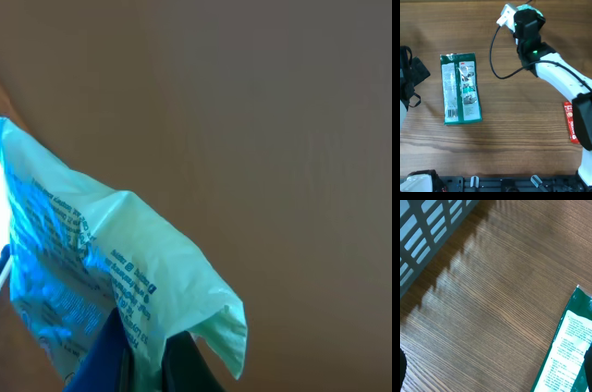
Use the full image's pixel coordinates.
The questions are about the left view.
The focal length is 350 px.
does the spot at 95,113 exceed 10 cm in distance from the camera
yes
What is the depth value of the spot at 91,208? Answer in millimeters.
90 mm.
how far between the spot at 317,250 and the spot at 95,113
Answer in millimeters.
Looks like 234 mm.
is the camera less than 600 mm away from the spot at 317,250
yes
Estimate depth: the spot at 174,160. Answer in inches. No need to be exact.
It's roughly 12 in from the lens.
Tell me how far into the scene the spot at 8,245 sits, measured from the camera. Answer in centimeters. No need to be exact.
About 18 cm.
